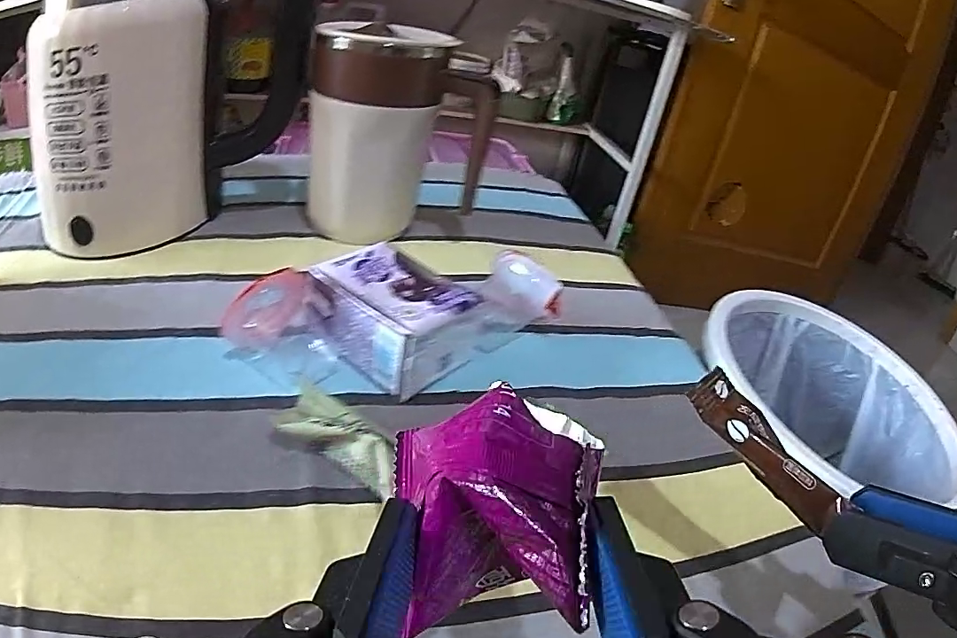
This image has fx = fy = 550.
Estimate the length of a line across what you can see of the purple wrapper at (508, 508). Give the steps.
Real size ≈ 3.5 cm
Edges: (422, 513), (586, 505)
Size in pixels = sqrt((586 - 422)^2 + (513 - 505)^2) = 164 px
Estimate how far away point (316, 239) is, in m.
0.334
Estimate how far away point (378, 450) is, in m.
0.190
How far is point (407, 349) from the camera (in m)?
0.221
